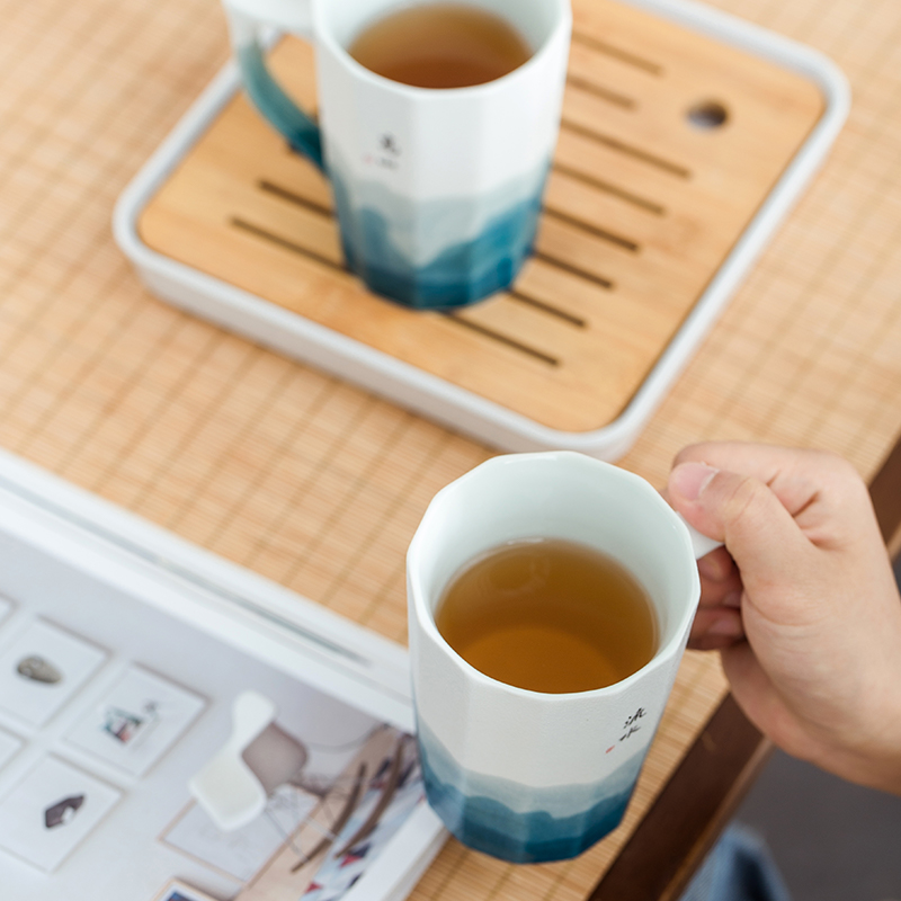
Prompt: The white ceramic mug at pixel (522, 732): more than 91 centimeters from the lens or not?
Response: No.

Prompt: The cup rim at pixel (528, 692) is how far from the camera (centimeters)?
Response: 48.9 centimeters.

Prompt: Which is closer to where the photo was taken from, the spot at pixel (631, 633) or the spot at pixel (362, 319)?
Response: The spot at pixel (631, 633).

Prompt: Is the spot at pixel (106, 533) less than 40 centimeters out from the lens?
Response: No.

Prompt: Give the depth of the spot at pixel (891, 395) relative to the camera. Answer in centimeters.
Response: 72.5 centimeters.

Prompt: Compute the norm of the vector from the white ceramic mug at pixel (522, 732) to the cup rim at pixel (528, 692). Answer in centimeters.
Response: 2.4 centimeters.

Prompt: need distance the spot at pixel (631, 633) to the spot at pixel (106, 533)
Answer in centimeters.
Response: 20.6 centimeters.

